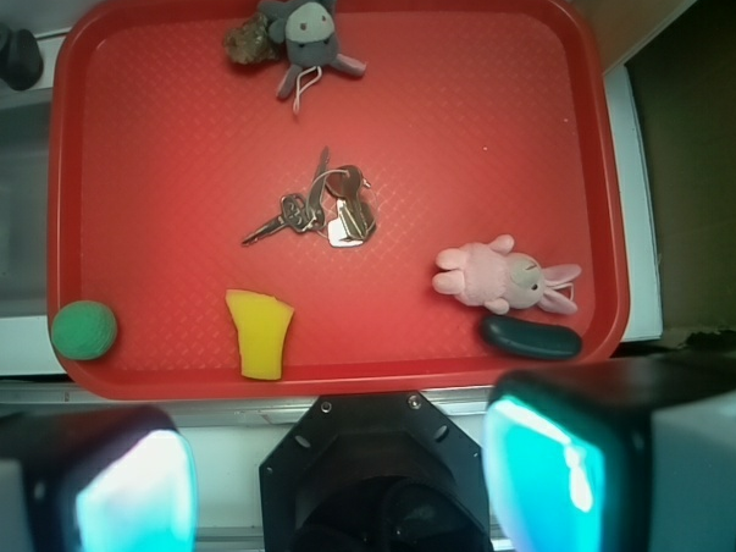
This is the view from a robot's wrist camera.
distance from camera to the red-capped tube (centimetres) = no red-capped tube visible
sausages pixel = sausages not visible
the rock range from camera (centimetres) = 27.1
